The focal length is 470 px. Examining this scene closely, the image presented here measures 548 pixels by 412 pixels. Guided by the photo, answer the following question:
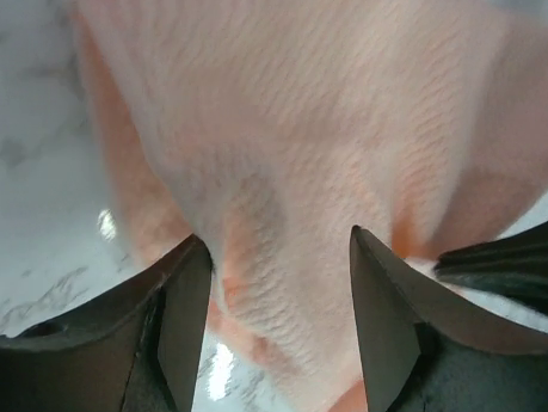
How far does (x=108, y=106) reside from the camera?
13.9cm

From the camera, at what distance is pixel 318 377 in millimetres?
218

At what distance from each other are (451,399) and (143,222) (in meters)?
0.12

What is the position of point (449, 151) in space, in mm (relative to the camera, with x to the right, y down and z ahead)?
(81, -26, 214)

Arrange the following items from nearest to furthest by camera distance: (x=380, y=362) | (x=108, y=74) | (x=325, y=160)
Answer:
(x=380, y=362)
(x=108, y=74)
(x=325, y=160)

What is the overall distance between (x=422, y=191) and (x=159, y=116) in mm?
126

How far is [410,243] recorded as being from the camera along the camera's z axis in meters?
0.22

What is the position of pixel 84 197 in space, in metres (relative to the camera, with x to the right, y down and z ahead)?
(-0.060, -0.003, 0.148)

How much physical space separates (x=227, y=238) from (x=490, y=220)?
14.1 cm

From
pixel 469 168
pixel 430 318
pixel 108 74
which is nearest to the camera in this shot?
pixel 430 318

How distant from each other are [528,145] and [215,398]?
0.20 meters

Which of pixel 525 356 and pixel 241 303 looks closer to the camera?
pixel 525 356

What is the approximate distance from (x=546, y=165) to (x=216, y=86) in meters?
0.19

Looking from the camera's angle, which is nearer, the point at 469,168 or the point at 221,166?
the point at 221,166

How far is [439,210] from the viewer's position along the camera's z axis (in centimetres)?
22.2

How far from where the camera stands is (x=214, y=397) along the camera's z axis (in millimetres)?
233

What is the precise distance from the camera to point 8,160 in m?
0.13

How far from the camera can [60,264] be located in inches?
6.10

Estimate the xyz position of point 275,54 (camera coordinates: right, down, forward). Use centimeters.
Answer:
(0.0, -5.3, 16.1)

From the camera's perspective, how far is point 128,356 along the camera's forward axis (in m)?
0.07

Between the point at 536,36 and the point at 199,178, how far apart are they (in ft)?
0.62

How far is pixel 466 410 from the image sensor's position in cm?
5.8

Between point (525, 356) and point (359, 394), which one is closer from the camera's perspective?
point (525, 356)
